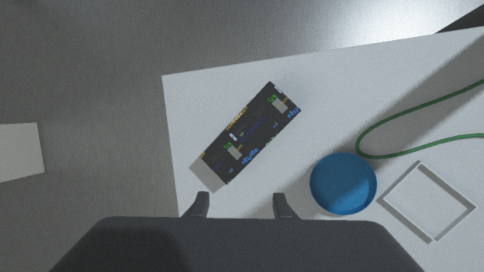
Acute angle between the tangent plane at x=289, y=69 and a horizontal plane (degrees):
0
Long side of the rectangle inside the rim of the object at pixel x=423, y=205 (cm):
10.3
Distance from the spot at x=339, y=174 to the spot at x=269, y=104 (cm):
17.6
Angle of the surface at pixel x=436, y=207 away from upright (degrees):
90
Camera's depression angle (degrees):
76
